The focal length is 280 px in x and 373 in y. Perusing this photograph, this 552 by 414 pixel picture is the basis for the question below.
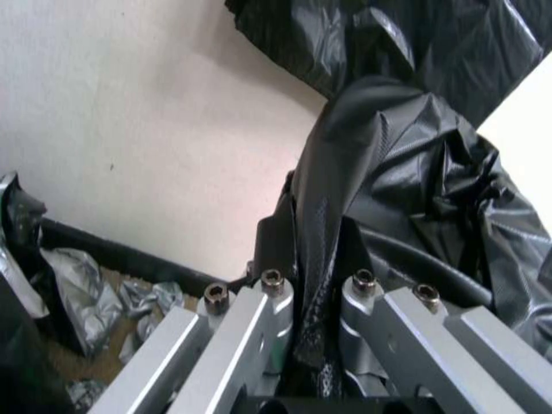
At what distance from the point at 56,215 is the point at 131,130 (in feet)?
0.566

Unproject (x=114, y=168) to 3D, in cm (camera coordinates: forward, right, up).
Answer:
(37.7, -21.7, 4.0)

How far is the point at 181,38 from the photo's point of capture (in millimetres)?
300

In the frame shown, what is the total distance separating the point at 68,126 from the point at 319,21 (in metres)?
0.307

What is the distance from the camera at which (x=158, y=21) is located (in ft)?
0.942

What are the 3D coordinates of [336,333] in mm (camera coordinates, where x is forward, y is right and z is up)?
(103, 22, -34)

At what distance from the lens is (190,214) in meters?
0.440

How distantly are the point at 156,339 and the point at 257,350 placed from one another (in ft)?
0.093

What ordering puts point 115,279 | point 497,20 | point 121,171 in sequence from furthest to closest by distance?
1. point 115,279
2. point 121,171
3. point 497,20

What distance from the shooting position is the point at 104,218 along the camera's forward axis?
423 mm

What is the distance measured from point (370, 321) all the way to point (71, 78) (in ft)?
1.187

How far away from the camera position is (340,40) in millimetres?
279

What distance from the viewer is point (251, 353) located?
7.7 cm

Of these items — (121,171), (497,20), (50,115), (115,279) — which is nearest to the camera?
(497,20)

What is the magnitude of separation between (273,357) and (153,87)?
11.95 inches

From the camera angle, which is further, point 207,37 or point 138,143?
point 138,143

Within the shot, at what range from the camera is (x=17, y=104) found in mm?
316

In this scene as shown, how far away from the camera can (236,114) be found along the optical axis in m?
0.357

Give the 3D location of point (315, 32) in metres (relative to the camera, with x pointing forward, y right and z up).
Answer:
(0.259, 0.037, 0.122)

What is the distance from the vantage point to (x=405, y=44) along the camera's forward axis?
0.934ft

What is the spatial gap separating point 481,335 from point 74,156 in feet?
1.415

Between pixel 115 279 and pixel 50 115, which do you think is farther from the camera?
pixel 115 279

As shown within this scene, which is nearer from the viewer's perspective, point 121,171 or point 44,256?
point 44,256
